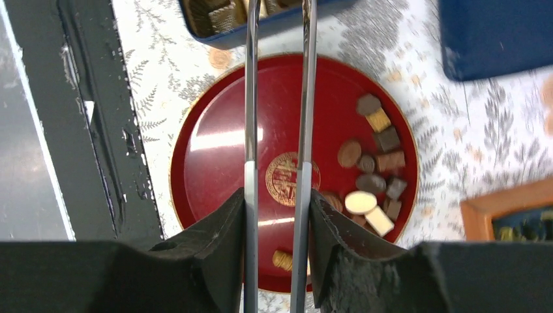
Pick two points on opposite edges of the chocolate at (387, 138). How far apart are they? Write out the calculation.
Actual span ≈ 2.7 cm
Edges: (376, 144), (397, 135)
Apparent span = √((397 - 376)² + (144 - 135)²) = 23 px
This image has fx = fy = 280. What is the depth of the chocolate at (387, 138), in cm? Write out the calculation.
Depth = focal length × actual span / apparent span = 280 × 2.7 / 23 = 32.9 cm
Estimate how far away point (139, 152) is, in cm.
36.0
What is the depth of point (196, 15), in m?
0.294
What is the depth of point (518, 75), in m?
0.341
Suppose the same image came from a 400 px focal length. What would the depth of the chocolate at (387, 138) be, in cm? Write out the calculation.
Depth = focal length × actual span / apparent span = 400 × 2.7 / 23 = 47.0 cm
